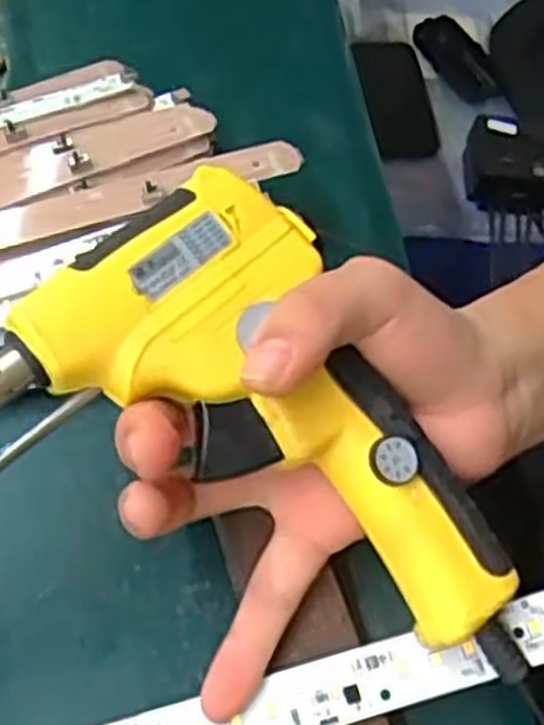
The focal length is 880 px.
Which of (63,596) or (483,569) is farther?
(63,596)

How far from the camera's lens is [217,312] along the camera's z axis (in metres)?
0.252

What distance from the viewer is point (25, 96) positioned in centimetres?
38.0

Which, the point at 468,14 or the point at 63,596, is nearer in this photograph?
the point at 63,596

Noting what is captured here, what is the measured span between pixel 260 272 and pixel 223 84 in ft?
0.599

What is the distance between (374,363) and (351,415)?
0.020 m

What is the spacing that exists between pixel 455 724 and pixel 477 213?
2.043 feet

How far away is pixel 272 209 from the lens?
0.868ft

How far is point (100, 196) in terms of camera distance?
32.8cm

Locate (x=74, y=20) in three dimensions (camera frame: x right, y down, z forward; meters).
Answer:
(-0.100, -0.173, 0.422)

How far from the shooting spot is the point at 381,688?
0.271 m

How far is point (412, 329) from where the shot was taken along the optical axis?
0.264m

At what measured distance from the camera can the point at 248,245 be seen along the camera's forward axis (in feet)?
0.852

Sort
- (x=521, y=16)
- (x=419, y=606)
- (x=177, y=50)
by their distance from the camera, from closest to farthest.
(x=419, y=606) < (x=177, y=50) < (x=521, y=16)

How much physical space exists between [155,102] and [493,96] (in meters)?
0.617

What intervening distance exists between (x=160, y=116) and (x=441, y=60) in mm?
632

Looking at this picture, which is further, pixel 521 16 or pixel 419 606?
pixel 521 16

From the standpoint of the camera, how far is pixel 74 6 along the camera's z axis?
1.402 ft

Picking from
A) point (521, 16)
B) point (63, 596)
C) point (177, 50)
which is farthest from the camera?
point (521, 16)

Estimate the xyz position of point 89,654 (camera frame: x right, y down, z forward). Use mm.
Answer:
(-58, 90, 290)

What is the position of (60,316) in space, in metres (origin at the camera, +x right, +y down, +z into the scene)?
(-0.057, -0.013, 0.236)

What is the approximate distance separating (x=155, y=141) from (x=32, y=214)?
0.207 feet

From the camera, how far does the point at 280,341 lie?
23.8 centimetres
